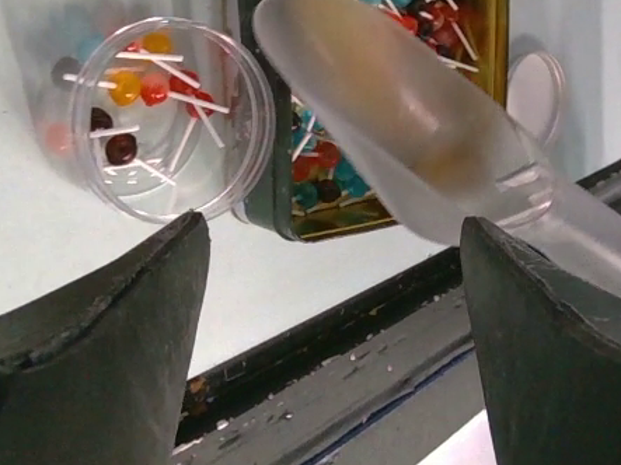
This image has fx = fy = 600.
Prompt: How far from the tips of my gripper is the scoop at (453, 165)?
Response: about 7.4cm

